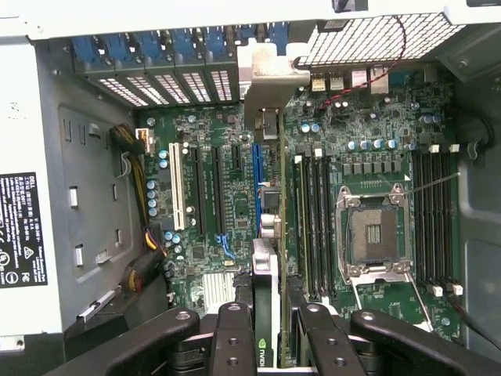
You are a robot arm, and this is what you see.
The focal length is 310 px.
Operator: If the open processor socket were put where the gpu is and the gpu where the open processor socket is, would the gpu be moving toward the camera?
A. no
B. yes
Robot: A
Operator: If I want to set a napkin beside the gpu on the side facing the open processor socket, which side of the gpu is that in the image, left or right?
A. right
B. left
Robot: A
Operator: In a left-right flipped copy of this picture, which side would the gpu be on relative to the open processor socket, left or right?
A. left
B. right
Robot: B
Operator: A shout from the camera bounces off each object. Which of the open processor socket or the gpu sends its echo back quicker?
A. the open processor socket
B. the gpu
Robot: B
